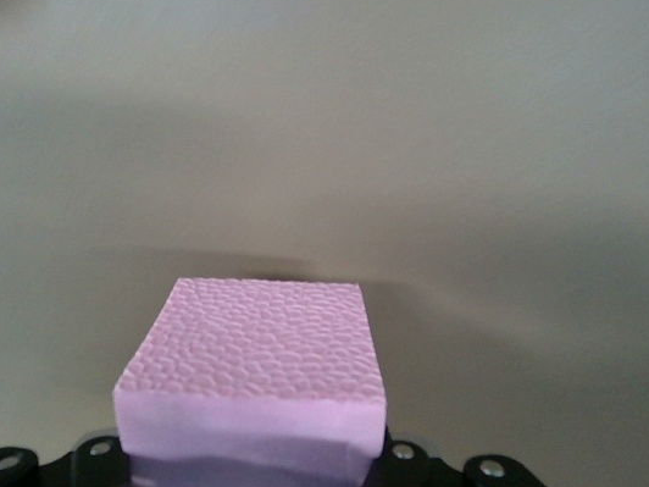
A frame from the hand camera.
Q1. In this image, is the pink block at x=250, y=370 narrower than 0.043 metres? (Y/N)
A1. N.

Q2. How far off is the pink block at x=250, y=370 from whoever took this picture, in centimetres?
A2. It's 11.4 centimetres away.

